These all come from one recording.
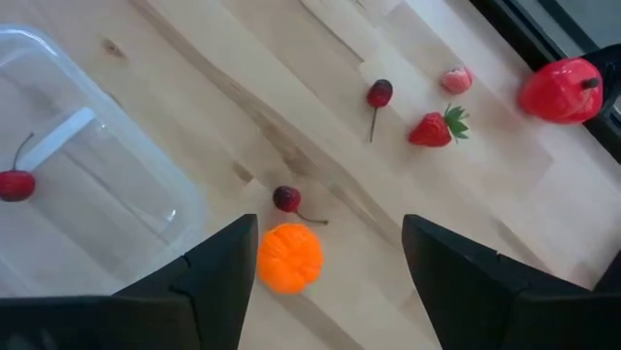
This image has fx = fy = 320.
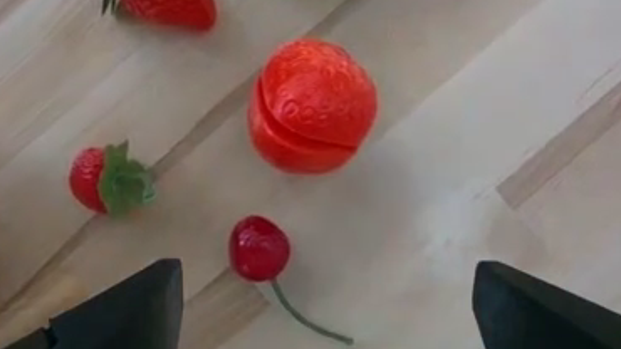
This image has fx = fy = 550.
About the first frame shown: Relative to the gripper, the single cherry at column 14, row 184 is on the left.
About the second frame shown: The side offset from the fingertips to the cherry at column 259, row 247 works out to 1.8 centimetres left.
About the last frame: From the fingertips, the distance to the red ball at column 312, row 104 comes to 7.7 centimetres.
